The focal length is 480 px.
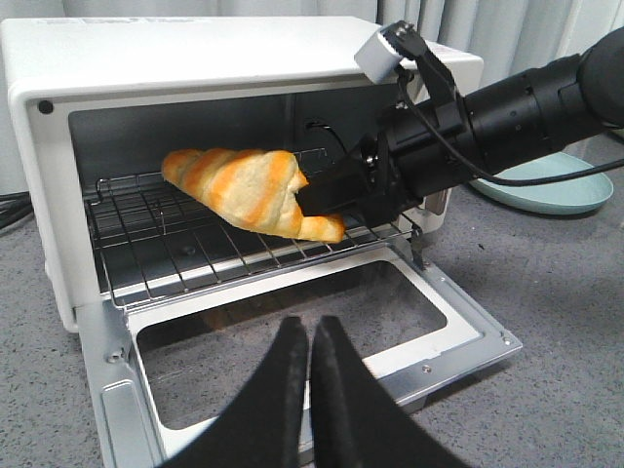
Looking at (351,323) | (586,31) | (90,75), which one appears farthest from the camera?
(586,31)

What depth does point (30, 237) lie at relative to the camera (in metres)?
0.492

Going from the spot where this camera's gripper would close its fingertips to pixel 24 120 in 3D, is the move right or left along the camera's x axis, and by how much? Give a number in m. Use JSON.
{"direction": "left", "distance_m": 0.157}

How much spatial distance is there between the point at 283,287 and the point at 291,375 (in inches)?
12.24

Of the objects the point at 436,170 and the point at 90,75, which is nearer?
the point at 90,75

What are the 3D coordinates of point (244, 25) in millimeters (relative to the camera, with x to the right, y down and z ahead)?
(-66, -183, 467)

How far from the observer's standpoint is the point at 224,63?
1.084 ft

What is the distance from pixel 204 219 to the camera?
0.481m

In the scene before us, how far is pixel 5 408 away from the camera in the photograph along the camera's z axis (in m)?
0.323

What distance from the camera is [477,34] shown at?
81.9 cm

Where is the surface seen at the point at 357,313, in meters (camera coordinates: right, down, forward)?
(0.039, 0.087, 0.421)

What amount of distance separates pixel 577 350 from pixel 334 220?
231 mm

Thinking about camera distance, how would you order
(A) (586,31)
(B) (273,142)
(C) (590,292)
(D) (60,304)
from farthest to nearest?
(A) (586,31), (B) (273,142), (C) (590,292), (D) (60,304)

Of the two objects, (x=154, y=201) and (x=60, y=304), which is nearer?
(x=60, y=304)

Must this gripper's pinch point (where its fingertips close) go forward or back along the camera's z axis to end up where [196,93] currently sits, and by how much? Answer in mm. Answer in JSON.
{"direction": "forward", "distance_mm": 188}

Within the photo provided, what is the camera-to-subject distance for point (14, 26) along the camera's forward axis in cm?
38.2

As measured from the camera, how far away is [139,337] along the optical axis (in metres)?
0.341

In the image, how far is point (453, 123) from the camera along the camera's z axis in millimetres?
297

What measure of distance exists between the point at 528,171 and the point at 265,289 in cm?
48.5

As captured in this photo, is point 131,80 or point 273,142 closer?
point 131,80

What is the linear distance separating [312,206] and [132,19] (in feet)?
0.816

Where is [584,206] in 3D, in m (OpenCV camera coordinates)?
(0.324, -0.010, 0.579)

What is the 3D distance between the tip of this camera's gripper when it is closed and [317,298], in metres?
0.322

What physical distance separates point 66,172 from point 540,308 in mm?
407

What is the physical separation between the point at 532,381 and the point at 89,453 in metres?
0.315

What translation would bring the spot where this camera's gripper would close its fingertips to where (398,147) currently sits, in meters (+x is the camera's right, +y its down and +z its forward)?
(0.057, -0.077, 0.199)

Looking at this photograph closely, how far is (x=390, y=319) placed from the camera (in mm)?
416
